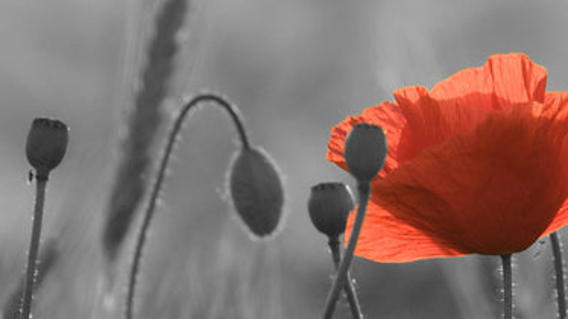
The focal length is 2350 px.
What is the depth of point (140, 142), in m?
0.575
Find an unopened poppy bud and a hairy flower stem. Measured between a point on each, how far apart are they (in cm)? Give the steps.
Unopened poppy bud: pixel (255, 190), depth ≈ 50.9 cm
Hairy flower stem: pixel (129, 306), depth ≈ 51.3 cm
Offset in the image plane ≈ 3.8 cm
Depth offset = 51.3 - 50.9 = 0.4 cm
Distance = sqrt(offset in the image plane^2 + depth offset^2) = sqrt(3.8^2 + 0.4^2) = 3.8 cm
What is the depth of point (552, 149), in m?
0.437
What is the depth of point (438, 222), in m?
0.447
